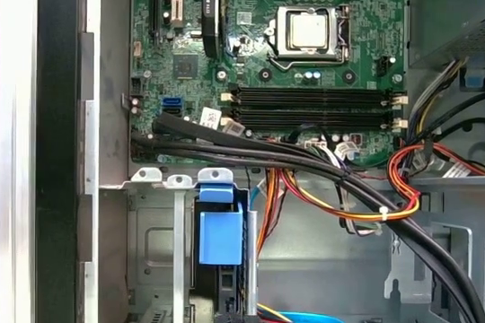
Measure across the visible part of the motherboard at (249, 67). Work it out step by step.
True size ≈ 24.5 cm
Opposite edges: (131, 67), (403, 67)
Apparent size = 403 - 131 = 272 px
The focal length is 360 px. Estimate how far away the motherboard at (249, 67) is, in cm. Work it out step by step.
Distance from the camera = focal length · true size / apparent size = 360 · 24.5 / 272 = 32.4 cm
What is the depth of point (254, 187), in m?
0.297
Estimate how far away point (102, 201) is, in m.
0.256
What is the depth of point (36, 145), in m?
0.160
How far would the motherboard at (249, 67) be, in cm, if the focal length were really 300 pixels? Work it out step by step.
Distance from the camera = focal length · true size / apparent size = 300 · 24.5 / 272 = 27.0 cm
